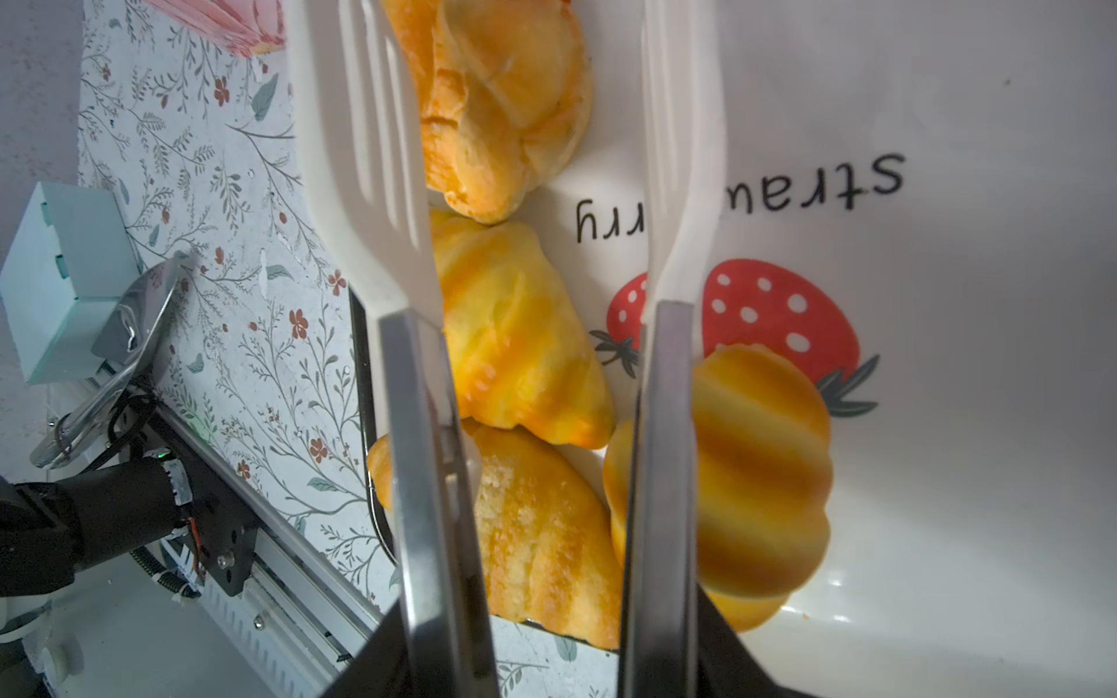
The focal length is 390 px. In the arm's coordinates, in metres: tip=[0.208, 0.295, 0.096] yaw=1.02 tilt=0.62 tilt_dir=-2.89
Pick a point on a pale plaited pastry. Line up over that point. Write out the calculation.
Pale plaited pastry: pixel (552, 568)
Going straight down, the gripper lands at: (602, 500)
Offset right in the image ≈ -0.020 m
Offset up in the image ≈ -0.029 m
Image right, in the arm's axes = (cos(yaw), sin(yaw)) = (cos(1.02), sin(1.02)) = (0.523, 0.852)
Image up, in the arm's axes = (-sin(yaw), cos(yaw)) = (-0.852, 0.523)
Move = offset right * image right + offset up * image up = -0.020 * (0.523, 0.852) + (-0.029) * (-0.852, 0.523) = (0.014, -0.032) m
Target = tip + move = (0.208, 0.295) + (0.014, -0.032) = (0.222, 0.263) m
Distance to move = sqrt(0.014^2 + (-0.032)^2) = 0.035 m
Lined up to begin with (within 0.02 m)? 0.035 >= 0.02, so no
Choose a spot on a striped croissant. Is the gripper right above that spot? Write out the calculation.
Striped croissant: pixel (529, 376)
Going straight down, the gripper lands at: (602, 500)
Offset right in the image ≈ -0.027 m
Offset up in the image ≈ 0.036 m
Image right, in the arm's axes = (cos(yaw), sin(yaw)) = (cos(1.02), sin(1.02)) = (0.523, 0.852)
Image up, in the arm's axes = (-sin(yaw), cos(yaw)) = (-0.852, 0.523)
Move = offset right * image right + offset up * image up = -0.027 * (0.523, 0.852) + 0.036 * (-0.852, 0.523) = (-0.045, -0.004) m
Target = tip + move = (0.208, 0.295) + (-0.045, -0.004) = (0.163, 0.291) m
Distance to move = sqrt((-0.045)^2 + (-0.004)^2) = 0.045 m
Lined up (within 0.02 m)? 0.045 >= 0.02, so no
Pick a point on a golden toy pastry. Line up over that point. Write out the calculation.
Golden toy pastry: pixel (762, 417)
Going straight down, the gripper lands at: (602, 500)
Offset right in the image ≈ 0.046 m
Offset up in the image ≈ 0.028 m
Image right, in the arm's axes = (cos(yaw), sin(yaw)) = (cos(1.02), sin(1.02)) = (0.523, 0.852)
Image up, in the arm's axes = (-sin(yaw), cos(yaw)) = (-0.852, 0.523)
Move = offset right * image right + offset up * image up = 0.046 * (0.523, 0.852) + 0.028 * (-0.852, 0.523) = (0.000, 0.054) m
Target = tip + move = (0.208, 0.295) + (0.000, 0.054) = (0.208, 0.349) m
Distance to move = sqrt(0.000^2 + 0.054^2) = 0.054 m
Lined up to begin with (within 0.02 m)? 0.054 >= 0.02, so no
